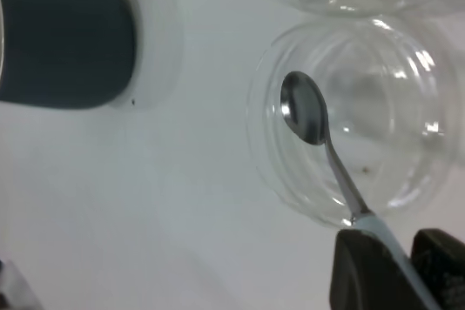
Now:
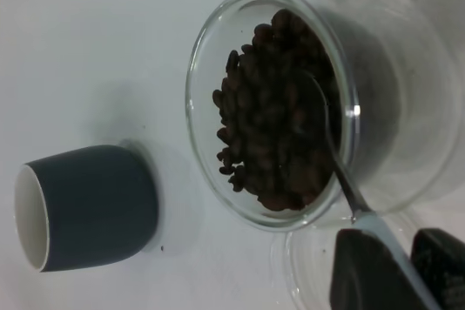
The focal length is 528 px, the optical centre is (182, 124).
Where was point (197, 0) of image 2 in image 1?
out of view
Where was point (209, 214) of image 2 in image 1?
[188, 60]
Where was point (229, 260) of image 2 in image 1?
[202, 111]
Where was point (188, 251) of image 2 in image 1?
[159, 103]
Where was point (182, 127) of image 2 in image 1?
out of view
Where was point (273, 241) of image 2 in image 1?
[255, 86]
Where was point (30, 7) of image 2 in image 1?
out of view
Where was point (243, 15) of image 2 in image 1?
out of view
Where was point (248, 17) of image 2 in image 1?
out of view
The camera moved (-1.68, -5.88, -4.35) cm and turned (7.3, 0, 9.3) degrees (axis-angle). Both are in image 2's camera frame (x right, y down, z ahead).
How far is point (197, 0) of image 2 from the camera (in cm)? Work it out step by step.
Match in image 1: out of view, so can't triangulate
Estimated depth ≈ 34.1 cm
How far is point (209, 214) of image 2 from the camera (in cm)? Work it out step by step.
Match in image 1: (188, 60)
Lens distortion: small
Corrected for the turn = (188, 60) rotated by (-7.3, 0, -9.3) degrees = (183, 127)
Parallax in y = 127 - 214 = -87 px
Pixels from centre = 127 - 124 = 3 px
Depth = (focal length × move down - pixels from centre × move ahead) / parallax = (528 × (-5.88) - 3 × (-4.35)) / (-87) = (-3104.64 - (-13.05)) / (-87) = -3091.59 / (-87) = 35.5 cm
